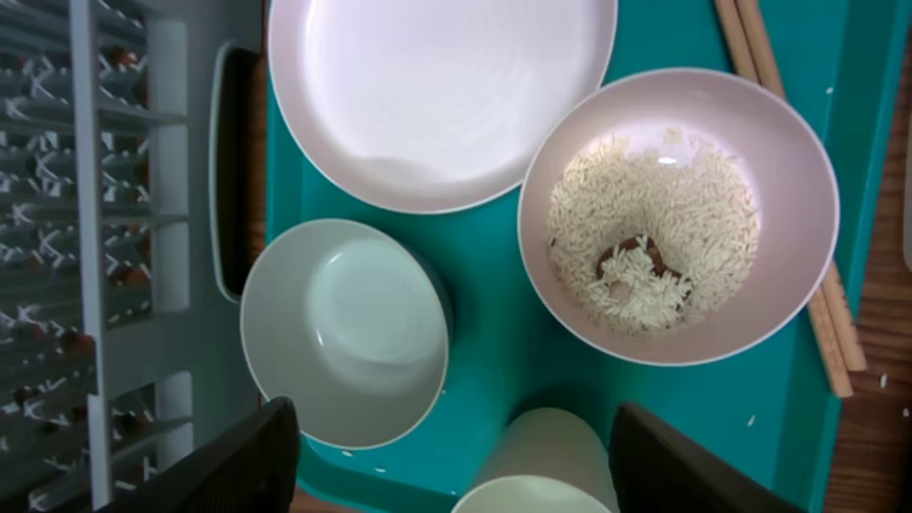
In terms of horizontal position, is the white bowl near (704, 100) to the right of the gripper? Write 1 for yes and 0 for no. 1
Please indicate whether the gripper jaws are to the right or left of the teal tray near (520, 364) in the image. left
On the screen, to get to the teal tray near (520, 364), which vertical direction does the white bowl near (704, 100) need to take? down
